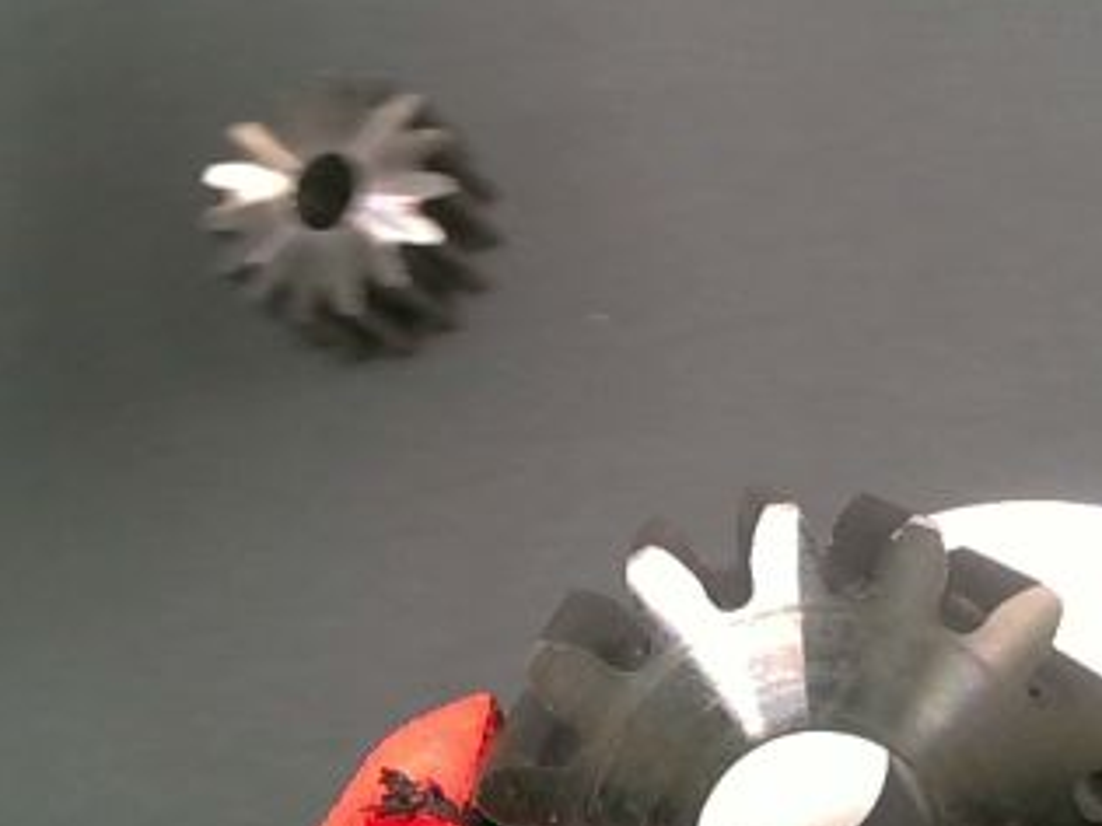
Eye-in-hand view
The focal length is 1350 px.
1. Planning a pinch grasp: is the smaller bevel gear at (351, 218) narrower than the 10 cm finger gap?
Yes.
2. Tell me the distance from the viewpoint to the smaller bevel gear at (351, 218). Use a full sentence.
From the viewpoint of this photo, the smaller bevel gear at (351, 218) is 24.7 cm away.
